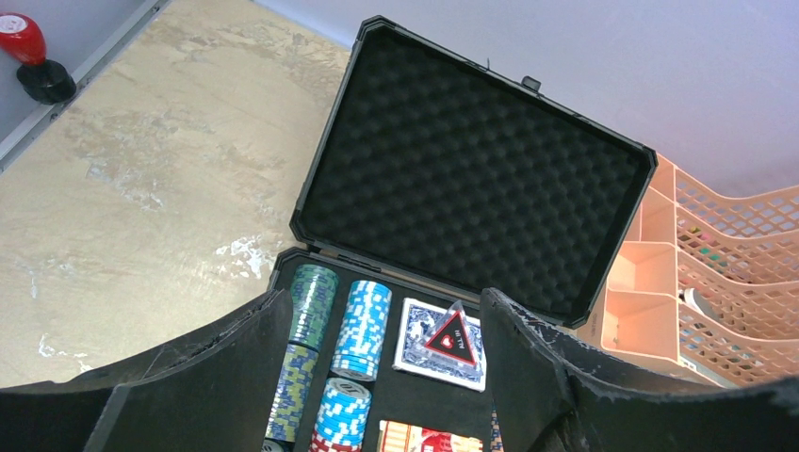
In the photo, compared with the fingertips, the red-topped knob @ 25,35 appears higher.
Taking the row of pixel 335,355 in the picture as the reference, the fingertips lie above it.
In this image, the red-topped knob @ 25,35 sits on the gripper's left.
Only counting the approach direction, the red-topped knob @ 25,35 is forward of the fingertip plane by 28.7 centimeters.
